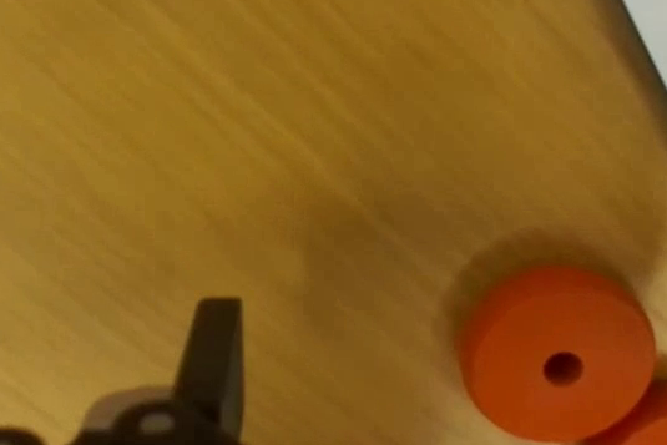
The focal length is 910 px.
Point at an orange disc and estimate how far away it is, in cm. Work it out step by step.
Pixel: (555, 342)
Opposite edges: (474, 401), (640, 307)
Span in pixels = √((640 - 474)² + (401 - 307)²) = 191 px
True span ≈ 3.6 cm
Depth = focal length · true span / span in pixels = 910 · 3.6 / 191 = 17.2 cm
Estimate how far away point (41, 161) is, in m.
0.171
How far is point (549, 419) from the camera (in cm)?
17.9
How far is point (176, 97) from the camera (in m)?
0.166
